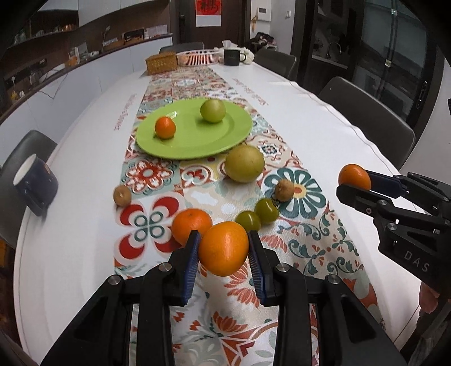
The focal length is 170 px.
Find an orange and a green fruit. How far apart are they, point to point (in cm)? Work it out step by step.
Orange: at (224, 245), depth ≈ 9.6 cm
Green fruit: at (245, 163), depth ≈ 20.3 cm
Difference across the image ≈ 6.9 cm
Depth difference = 20.3 - 9.6 = 10.7 cm
Distance = sqrt(difference across the image^2 + depth difference^2) = sqrt(6.9^2 + 10.7^2) = 12.7 cm
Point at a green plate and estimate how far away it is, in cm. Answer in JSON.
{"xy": [196, 139], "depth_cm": 29.1}
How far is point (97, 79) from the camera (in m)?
1.205
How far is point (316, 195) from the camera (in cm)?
22.2
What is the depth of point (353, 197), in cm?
11.6
